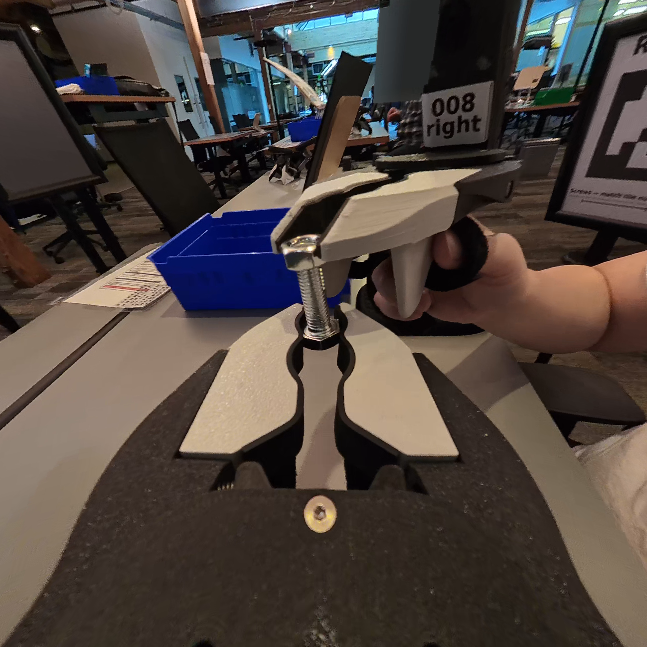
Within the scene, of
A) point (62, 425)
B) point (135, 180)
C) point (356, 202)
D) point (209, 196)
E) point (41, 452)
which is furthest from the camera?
point (209, 196)

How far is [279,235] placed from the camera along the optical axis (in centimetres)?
10.0

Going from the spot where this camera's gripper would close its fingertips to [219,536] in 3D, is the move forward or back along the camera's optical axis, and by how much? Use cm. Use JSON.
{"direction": "back", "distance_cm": 9.8}

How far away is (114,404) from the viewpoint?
0.317m

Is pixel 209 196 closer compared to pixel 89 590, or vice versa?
pixel 89 590

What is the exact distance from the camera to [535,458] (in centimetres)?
23.2

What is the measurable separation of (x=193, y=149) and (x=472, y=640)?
526.1 cm

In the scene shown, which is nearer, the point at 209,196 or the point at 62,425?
the point at 62,425

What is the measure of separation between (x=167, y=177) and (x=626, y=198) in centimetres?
139.1

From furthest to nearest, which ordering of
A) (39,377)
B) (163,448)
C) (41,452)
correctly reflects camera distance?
(39,377), (41,452), (163,448)

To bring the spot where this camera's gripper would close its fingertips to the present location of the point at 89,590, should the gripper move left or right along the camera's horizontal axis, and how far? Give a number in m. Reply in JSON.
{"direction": "left", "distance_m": 0.034}

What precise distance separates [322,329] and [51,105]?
1008mm

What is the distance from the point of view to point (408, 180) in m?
0.114

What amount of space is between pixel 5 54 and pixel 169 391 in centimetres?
86.8

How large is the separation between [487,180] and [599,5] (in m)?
7.811

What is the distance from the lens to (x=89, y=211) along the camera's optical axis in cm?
120.7

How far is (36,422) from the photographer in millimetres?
306

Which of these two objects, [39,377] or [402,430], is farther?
[39,377]

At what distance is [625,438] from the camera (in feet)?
0.872

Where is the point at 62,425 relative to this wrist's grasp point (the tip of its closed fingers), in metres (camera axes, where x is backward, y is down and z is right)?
(-0.156, 0.120, -0.287)

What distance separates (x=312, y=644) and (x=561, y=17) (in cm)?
813.6

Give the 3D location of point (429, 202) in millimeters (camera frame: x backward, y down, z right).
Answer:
(-94, -42, 37)

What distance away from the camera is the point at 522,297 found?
22.4 centimetres

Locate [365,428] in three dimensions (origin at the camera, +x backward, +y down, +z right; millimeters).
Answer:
(-69, 27, 11)

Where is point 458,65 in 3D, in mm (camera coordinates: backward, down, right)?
(-145, -137, 72)

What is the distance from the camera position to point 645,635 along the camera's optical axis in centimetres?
15.4

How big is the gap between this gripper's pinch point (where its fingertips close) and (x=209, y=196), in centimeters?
147.8
